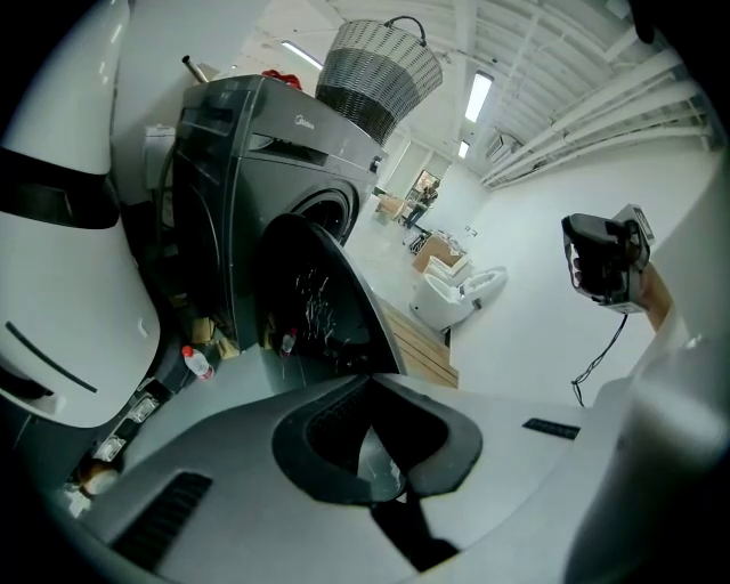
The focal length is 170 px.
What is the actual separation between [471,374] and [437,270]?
139.5 centimetres

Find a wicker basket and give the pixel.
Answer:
(375, 74)

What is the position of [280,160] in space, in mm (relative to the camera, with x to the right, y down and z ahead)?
(-155, -238, 250)

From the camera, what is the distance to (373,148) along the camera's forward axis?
17.47 inches

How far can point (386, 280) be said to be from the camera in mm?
2148

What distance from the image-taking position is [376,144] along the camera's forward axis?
1.450 ft

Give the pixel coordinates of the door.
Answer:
[315,302]

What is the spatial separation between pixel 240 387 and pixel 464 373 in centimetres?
148.7

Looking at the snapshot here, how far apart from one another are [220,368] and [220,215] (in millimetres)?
584

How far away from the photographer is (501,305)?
1300 mm

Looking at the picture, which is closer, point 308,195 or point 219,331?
point 308,195

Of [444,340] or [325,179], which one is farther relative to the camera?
[444,340]

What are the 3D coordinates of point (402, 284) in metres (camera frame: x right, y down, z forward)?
(0.486, -0.085, 2.249)

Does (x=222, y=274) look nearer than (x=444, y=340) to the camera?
Yes

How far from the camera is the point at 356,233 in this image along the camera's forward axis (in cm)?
276.4

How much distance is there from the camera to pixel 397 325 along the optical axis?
1456 millimetres

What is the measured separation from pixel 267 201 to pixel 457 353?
5.827ft

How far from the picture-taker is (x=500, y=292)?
142.0cm

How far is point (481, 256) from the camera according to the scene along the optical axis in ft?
7.896
